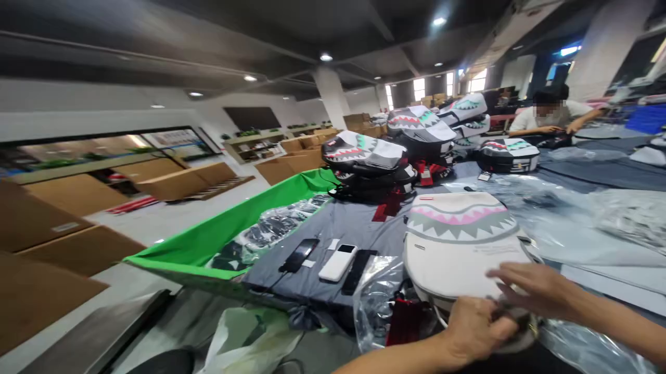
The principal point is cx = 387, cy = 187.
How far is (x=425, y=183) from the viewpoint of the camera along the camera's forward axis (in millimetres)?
1011

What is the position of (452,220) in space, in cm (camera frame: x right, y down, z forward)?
(21.1, 14.1, 53.3)

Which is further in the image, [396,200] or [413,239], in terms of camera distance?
[396,200]

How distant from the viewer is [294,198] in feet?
8.43

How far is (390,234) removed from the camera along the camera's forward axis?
0.67 m

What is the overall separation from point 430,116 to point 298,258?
1226 millimetres

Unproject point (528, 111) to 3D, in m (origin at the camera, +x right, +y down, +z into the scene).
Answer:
(1.323, -0.950, 1.530)

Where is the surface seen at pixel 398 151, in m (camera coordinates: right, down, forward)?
(0.064, -0.291, 0.975)

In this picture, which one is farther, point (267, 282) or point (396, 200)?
point (396, 200)

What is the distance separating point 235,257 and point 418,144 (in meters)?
2.03

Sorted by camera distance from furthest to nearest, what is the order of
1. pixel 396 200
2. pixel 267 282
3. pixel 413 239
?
pixel 396 200, pixel 267 282, pixel 413 239

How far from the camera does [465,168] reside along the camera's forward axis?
120.3 cm

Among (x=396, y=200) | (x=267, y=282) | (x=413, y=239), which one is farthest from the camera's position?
(x=396, y=200)

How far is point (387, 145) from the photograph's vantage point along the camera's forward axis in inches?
38.48

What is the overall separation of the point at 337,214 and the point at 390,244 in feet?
1.20

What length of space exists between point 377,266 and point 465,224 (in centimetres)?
32.4

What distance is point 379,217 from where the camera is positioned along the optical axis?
781 millimetres

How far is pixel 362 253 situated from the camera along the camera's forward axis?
57.4cm

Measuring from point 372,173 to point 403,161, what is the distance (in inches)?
7.31

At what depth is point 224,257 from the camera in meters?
1.54

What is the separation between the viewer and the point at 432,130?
38.90 inches

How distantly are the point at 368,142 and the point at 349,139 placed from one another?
0.377ft
